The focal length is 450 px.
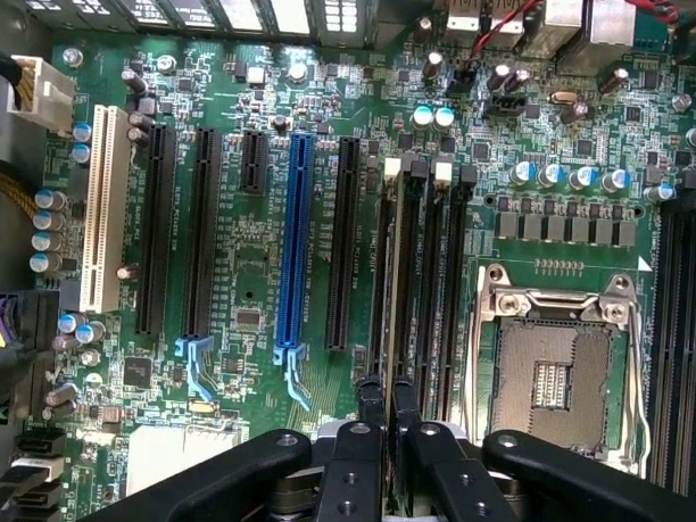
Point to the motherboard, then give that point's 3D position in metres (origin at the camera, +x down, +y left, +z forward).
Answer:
[249, 246], at (-0.006, 0.043, 0.197)

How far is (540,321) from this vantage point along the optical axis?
0.193m

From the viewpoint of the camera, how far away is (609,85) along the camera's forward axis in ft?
0.627

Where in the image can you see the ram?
(394,274)

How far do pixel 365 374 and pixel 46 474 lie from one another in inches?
5.57

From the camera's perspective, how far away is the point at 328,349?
19.2 centimetres

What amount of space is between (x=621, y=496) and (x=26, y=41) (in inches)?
10.12

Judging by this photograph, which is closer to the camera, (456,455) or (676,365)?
(456,455)

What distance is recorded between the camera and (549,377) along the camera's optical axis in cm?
19.3

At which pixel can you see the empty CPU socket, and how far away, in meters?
[554,377], 0.193 meters

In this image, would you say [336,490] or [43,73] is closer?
[336,490]

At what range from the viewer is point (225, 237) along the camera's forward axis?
19.7cm

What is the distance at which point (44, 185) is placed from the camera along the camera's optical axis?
0.196 meters

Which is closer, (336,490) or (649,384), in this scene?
(336,490)

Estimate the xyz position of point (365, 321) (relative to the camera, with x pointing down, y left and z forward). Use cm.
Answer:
(2.6, -0.8, 19.6)

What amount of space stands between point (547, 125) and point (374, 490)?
175 millimetres

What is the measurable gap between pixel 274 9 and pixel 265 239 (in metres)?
0.092

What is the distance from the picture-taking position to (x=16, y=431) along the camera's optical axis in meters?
0.191

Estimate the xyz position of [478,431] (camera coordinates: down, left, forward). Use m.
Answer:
(0.074, -0.057, 0.193)

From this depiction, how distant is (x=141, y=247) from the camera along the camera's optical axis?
189mm
